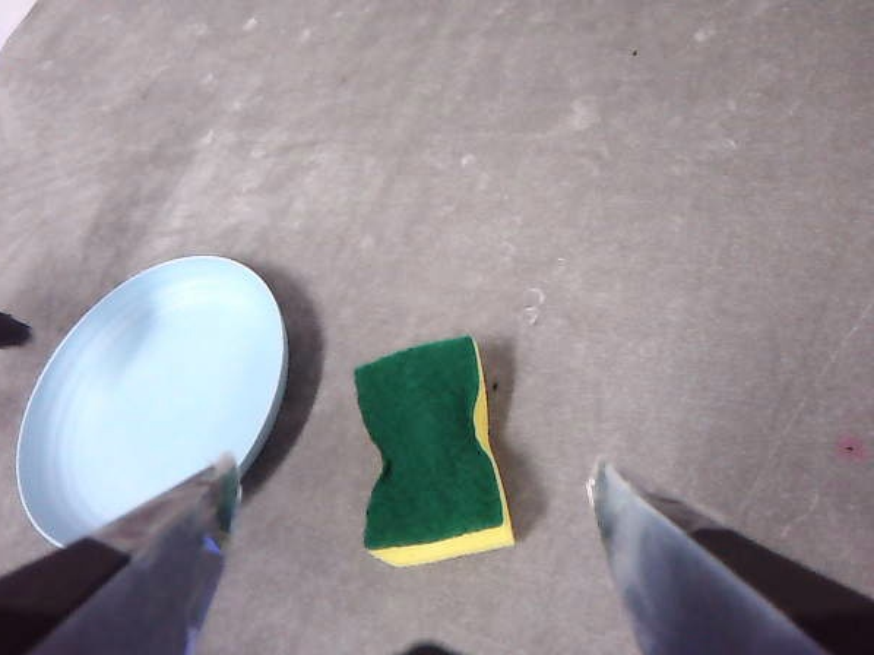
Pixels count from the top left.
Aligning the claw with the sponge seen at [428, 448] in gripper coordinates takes 0.6 cm to the right and 8.2 cm down.
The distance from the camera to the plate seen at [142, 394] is 43.5 cm.
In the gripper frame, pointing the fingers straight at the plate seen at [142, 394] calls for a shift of 18.1 cm to the left and 11.3 cm down.
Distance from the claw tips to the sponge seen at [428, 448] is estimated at 17.5 cm.
